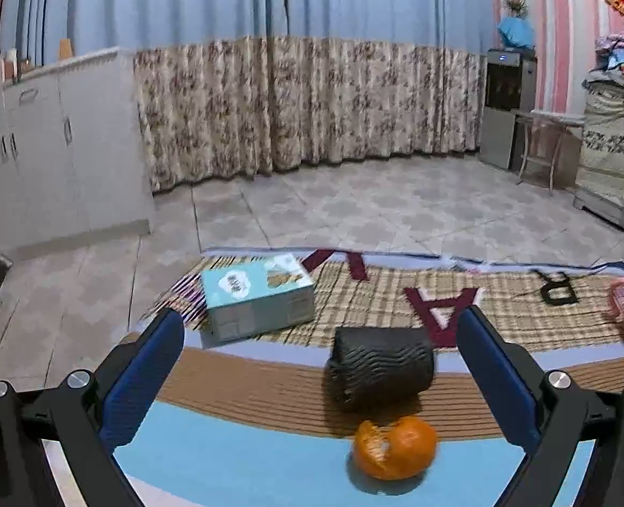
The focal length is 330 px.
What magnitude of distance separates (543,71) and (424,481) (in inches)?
121.23

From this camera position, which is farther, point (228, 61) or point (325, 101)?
point (325, 101)

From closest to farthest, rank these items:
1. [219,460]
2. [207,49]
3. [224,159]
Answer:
[219,460] < [207,49] < [224,159]

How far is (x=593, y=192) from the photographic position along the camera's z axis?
1.57m

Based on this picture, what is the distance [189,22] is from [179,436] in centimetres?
217.3

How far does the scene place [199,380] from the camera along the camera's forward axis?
0.28 meters

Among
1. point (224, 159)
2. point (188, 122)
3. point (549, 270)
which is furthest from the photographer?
point (224, 159)

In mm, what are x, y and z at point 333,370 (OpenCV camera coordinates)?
(18, 102, 277)

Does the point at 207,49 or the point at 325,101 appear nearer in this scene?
the point at 207,49

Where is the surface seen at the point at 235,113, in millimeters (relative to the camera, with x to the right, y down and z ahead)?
(-510, -905, 2009)

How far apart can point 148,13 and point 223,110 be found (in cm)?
84.3

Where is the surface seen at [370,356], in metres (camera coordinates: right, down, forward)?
(0.042, 0.075, 0.231)

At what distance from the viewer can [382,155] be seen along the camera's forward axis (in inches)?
101.74

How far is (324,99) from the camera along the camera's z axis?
218.4cm

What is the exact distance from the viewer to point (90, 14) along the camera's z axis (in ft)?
4.03

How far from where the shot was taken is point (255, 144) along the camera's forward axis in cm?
215.1

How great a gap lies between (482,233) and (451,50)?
1772 millimetres

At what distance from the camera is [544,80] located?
2015mm

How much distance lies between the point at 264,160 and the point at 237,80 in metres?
0.59

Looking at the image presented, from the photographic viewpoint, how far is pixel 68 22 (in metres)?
1.20

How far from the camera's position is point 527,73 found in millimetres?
2010

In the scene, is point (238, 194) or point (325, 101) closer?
point (238, 194)

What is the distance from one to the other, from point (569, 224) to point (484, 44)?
6.148ft
